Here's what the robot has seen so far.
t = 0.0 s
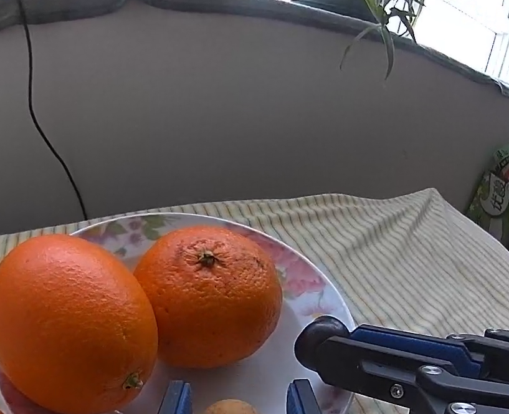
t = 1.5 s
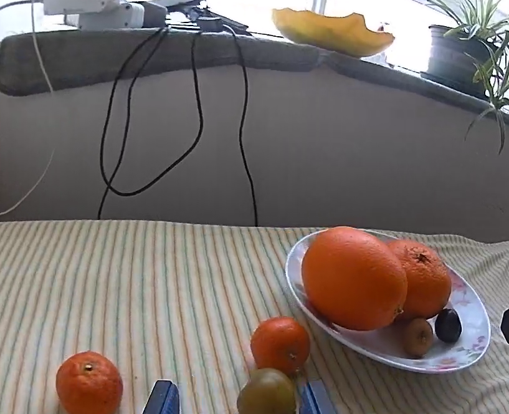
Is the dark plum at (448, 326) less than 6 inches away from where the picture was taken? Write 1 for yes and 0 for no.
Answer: 0
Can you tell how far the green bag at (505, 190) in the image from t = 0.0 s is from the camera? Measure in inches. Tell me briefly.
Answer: Somewhere near 26.7 inches.
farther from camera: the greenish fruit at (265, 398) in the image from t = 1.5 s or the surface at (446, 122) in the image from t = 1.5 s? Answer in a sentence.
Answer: The surface at (446, 122) in the image from t = 1.5 s is farther.
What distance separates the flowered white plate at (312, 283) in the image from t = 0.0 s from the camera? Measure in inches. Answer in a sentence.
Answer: It's about 8.4 inches away.
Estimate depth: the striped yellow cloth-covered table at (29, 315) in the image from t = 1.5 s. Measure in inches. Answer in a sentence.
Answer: I'd say 9.3 inches.
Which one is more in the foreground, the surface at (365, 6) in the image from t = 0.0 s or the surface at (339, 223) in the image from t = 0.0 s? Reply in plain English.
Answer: The surface at (339, 223) in the image from t = 0.0 s, by the look of it.
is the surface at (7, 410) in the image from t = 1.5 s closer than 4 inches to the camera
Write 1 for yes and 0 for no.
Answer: 0
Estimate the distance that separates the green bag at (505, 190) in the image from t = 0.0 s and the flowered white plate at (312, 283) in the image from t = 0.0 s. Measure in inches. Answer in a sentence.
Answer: The distance is about 26.9 inches.
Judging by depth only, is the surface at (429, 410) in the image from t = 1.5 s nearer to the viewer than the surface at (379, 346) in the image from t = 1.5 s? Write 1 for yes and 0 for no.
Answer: 1
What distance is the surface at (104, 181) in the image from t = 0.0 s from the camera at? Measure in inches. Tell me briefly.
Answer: About 16.7 inches.
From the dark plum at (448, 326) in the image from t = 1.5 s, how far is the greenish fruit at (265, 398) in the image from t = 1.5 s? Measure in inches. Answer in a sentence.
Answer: It comes to 6.4 inches.
